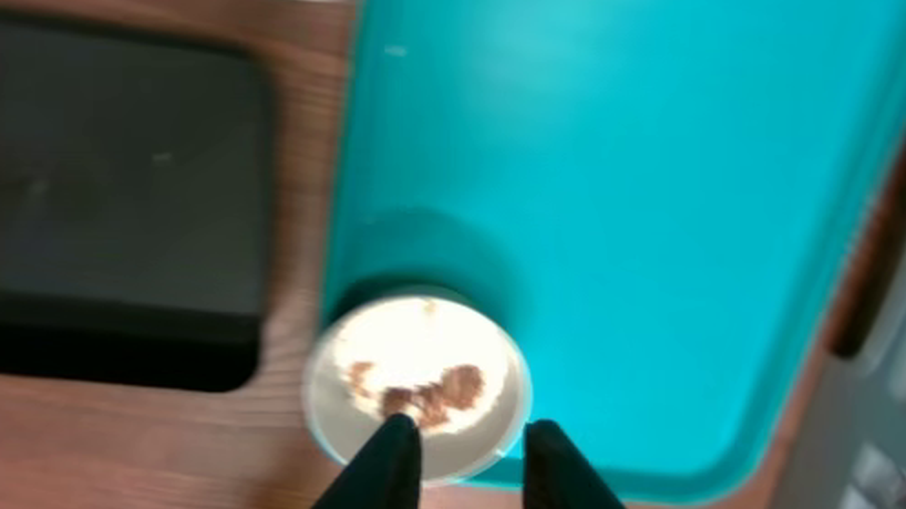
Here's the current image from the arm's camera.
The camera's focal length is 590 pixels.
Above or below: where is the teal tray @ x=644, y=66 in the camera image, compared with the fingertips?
above

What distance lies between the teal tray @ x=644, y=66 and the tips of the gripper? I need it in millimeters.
279 millimeters

